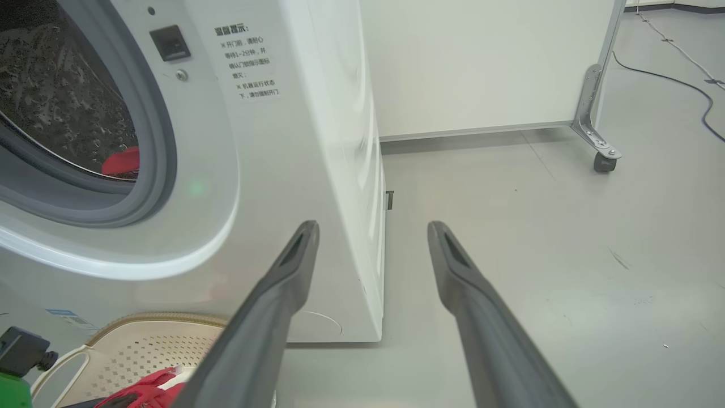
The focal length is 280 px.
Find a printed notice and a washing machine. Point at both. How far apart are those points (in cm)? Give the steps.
Printed notice: pixel (242, 46), depth: about 17.1 cm
Washing machine: pixel (190, 126), depth: about 22.6 cm
Gap in the image plane: about 7.4 cm
Depth gap = 22.6 - 17.1 = 5.5 cm
Distance = sqrt(gap in the image plane^2 + depth gap^2) = sqrt(7.4^2 + 5.5^2) = 9.2 cm
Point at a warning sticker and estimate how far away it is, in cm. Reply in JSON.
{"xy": [66, 315], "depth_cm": 44.6}
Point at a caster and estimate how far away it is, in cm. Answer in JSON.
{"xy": [605, 163], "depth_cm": 65.7}
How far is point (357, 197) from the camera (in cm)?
33.2
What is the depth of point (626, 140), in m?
0.759
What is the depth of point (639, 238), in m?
0.514
